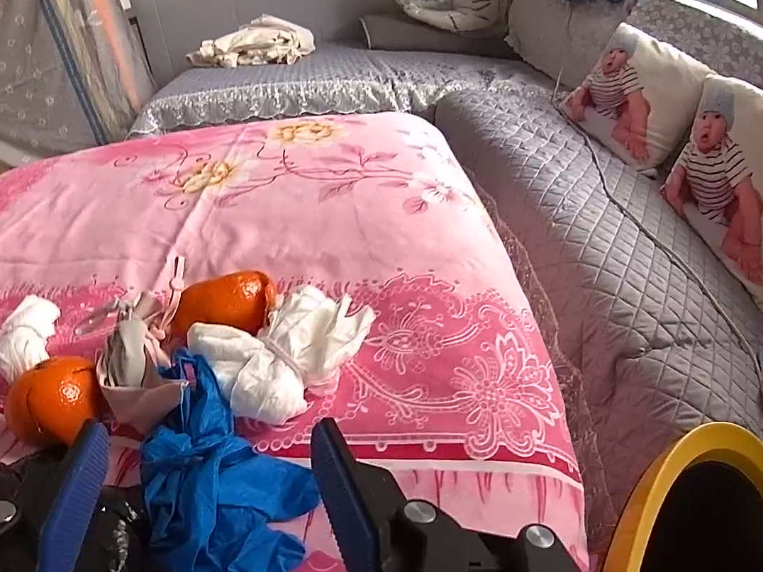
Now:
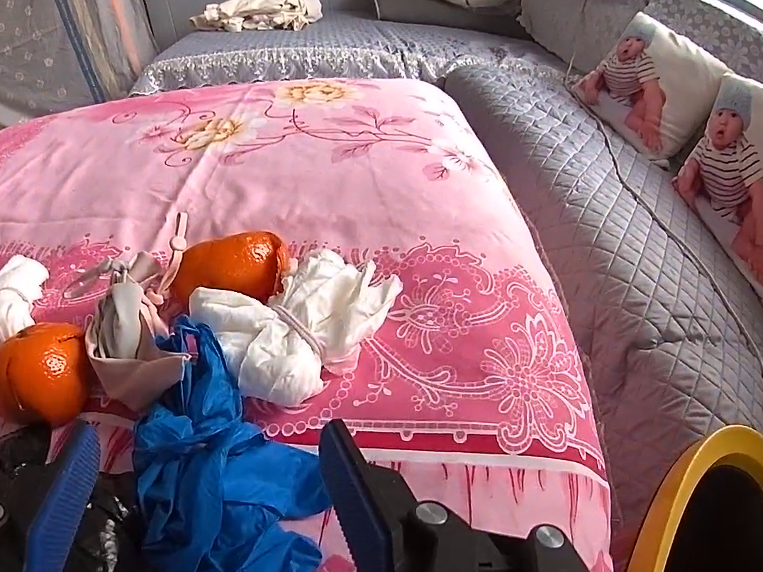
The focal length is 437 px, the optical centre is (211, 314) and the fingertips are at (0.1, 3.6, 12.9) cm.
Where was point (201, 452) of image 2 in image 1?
[199, 463]
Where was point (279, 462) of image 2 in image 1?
[266, 472]
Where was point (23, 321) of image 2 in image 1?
[39, 355]
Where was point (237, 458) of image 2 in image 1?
[230, 469]
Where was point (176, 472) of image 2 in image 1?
[178, 481]
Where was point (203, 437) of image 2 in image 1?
[199, 450]
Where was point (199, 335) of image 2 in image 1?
[196, 364]
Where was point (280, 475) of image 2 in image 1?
[267, 483]
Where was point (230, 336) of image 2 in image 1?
[223, 364]
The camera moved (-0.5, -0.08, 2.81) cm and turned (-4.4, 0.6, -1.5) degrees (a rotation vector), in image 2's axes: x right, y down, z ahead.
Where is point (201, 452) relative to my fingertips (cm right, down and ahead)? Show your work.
Match in image 1: (199, 463)
Lens distortion: too large to triangulate
Estimated depth ≈ 14.5 cm
Right of the camera = (x - centre x) * depth / focal length = (201 - 211) * 14.5 / 437 = -0.3 cm
Down from the camera = (y - centre y) * depth / focal length = (452 - 314) * 14.5 / 437 = 4.6 cm
From the fingertips = (right, down, depth) - fingertips = (-0.3, 4.6, 14.5) - (0.1, 3.6, 12.9) = (-0.4, 1.0, 1.6) cm
Would the fingertips close on that exact spot? maybe
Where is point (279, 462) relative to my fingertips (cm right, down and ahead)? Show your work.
Match in image 1: (266, 472)
Lens distortion: too large to triangulate
Estimated depth ≈ 15.4 cm
Right of the camera ≈ 2.5 cm
Down from the camera ≈ 5.5 cm
From the fingertips = (right, down, depth) - fingertips = (2.5, 5.5, 15.4) - (0.1, 3.6, 12.9) = (2.4, 1.9, 2.5) cm
Would the fingertips close on that exact spot? no
